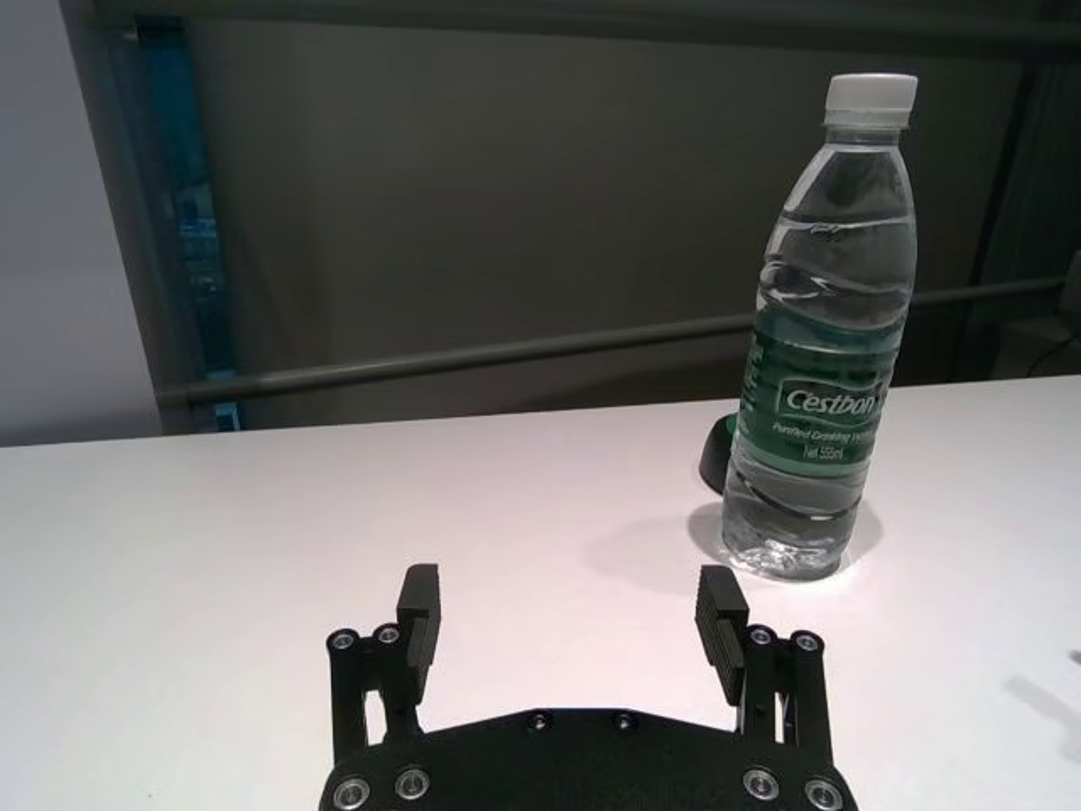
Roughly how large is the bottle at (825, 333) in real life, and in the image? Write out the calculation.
True size: about 22.7 cm
Edges: (777, 577), (877, 75)
Size in the image = sqrt((877 - 777)^2 + (577 - 75)^2) = 512 px
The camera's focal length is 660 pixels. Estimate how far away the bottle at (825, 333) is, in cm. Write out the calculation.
Distance from the camera = focal length * true size / size in the image = 660 * 22.7 / 512 = 29.3 cm
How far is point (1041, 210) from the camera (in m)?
1.140
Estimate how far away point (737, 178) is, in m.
0.970
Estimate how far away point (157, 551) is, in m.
0.351
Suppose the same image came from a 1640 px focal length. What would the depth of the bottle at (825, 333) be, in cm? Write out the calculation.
Distance from the camera = focal length * true size / size in the image = 1640 * 22.7 / 512 = 72.7 cm
